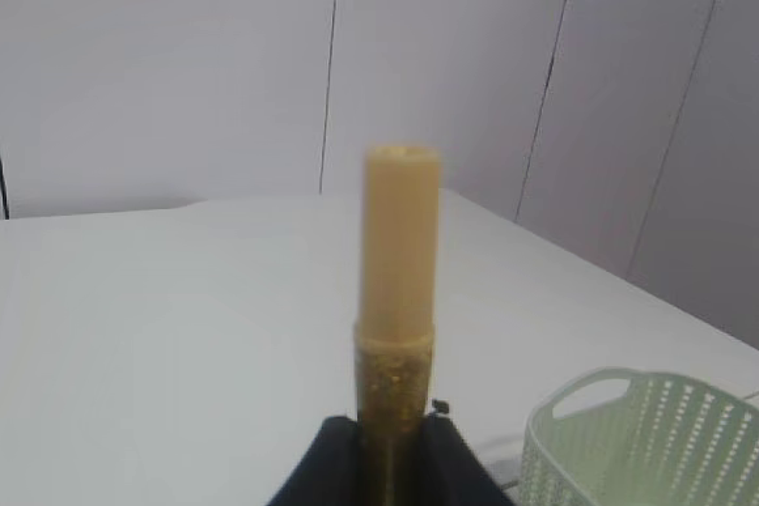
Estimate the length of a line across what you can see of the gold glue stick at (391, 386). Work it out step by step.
Actual span ≈ 1.3 cm
Edge pixels: (357, 386), (429, 388)
Apparent span = √((429 - 357)² + (388 - 386)²) = 72 px
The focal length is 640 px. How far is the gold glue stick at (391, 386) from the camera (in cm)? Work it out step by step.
Distance = focal length · actual span / apparent span = 640 · 1.3 / 72 = 11.6 cm
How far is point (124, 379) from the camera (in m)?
0.494
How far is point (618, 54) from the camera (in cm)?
112.4
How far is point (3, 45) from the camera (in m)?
0.684
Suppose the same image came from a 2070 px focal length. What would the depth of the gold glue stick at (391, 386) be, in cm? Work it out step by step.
Distance = focal length · actual span / apparent span = 2070 · 1.3 / 72 = 37.4 cm
